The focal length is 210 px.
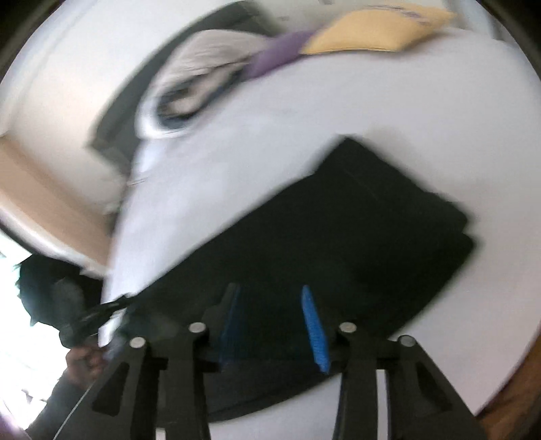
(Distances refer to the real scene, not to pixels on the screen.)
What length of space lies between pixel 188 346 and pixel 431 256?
18.3 centimetres

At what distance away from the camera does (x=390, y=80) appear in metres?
0.265

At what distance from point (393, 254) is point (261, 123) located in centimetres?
41.7

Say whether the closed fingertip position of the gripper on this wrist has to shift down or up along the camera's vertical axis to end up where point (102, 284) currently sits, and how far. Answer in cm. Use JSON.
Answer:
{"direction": "down", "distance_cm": 28.9}

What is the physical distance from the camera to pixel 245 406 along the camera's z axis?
15.5 centimetres

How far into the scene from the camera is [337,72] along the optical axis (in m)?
0.389

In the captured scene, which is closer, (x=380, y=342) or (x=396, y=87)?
(x=380, y=342)

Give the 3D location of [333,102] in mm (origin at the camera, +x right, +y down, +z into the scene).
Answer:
(118, -247, 324)

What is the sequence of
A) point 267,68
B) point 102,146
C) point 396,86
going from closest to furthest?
point 396,86 → point 267,68 → point 102,146

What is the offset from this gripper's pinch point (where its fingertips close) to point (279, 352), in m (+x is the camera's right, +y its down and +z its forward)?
(0.006, 0.075, 0.042)

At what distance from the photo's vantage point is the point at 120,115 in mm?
1274

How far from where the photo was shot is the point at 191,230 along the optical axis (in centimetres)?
37.0

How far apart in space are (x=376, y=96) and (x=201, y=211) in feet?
1.266

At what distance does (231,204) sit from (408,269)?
0.883 feet

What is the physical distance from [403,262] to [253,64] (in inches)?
37.86

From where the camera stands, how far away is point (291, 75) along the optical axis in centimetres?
53.6

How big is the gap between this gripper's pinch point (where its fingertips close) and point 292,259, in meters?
0.079

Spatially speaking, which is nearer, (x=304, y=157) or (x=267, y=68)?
(x=304, y=157)

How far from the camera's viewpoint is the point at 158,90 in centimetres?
66.8

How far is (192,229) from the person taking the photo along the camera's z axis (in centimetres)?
36.8

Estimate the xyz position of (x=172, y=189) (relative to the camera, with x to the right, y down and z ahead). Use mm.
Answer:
(-294, -130, 562)

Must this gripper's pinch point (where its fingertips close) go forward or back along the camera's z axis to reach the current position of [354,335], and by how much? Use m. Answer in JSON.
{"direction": "back", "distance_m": 0.057}

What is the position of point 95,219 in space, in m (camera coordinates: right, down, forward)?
(-1.756, -0.136, 1.523)

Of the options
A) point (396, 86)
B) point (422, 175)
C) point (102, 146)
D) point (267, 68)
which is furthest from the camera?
point (102, 146)

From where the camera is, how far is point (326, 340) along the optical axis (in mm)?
73

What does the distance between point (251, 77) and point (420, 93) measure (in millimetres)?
764

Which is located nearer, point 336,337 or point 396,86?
point 336,337
